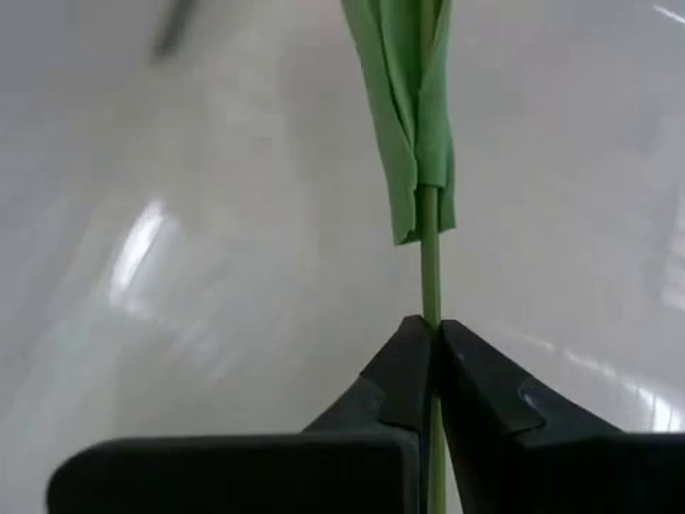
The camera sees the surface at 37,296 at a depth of 0.153 m.
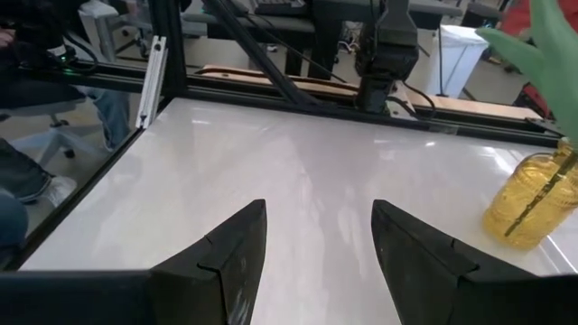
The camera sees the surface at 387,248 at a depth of 0.089 m.
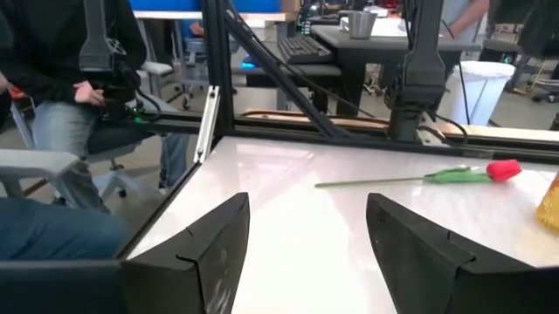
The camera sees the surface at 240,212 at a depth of 0.087 m.
